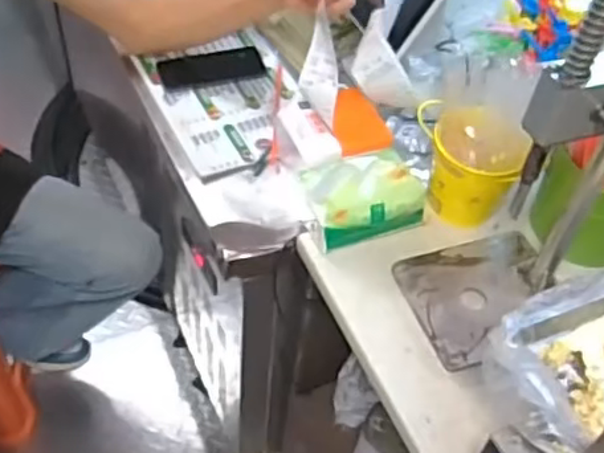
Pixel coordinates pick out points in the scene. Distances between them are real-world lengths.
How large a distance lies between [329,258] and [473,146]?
0.219 meters

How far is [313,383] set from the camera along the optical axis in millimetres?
1178

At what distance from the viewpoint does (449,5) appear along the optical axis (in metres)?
1.199

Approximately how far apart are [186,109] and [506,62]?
0.450 metres

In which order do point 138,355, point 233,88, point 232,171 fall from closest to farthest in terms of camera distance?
point 232,171 < point 233,88 < point 138,355

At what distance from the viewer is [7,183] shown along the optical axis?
4.295 ft

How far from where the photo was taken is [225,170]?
998 mm

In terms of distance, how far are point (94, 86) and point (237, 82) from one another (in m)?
0.821

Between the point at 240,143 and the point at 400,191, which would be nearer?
the point at 400,191

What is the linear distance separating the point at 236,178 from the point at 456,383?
391 mm

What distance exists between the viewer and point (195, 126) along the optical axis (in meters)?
1.050

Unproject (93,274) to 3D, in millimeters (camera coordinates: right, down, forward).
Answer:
(-345, 80, 1245)

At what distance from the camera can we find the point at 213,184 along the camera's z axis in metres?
0.987

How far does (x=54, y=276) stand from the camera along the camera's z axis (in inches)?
49.36

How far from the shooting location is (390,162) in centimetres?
90.8

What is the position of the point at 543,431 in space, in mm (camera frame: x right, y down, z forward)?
(203, 172, 639)

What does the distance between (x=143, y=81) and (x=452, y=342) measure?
0.591 meters

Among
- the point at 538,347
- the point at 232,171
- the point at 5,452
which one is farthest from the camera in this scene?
the point at 5,452

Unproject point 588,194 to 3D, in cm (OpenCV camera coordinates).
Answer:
(29.1, -3.3, 77.3)

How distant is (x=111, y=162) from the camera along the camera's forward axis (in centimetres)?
189.1

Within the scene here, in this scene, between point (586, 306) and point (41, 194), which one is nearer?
point (586, 306)

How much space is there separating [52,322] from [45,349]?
0.083m

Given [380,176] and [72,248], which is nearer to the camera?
[380,176]
